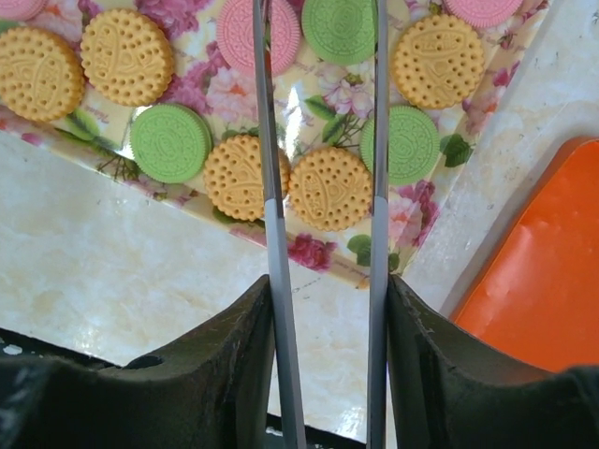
**Question:** Determine the left-right offset of the orange cookie at x=36, y=69 from the fingertips. A rough figure will do. Answer in a sentence.
**Answer:** I'd say 16 cm left.

**Question:** how far ahead of the gripper tips is the pink cookie at x=234, y=22 along its axis
A rough figure will do. Tell me briefly.
**Answer:** 14 cm more.

**Question:** What distance is the floral tray at x=322, y=89 from the camera at? A rough figure will do. Answer in a sentence.
**Answer:** I'd say 23 cm.

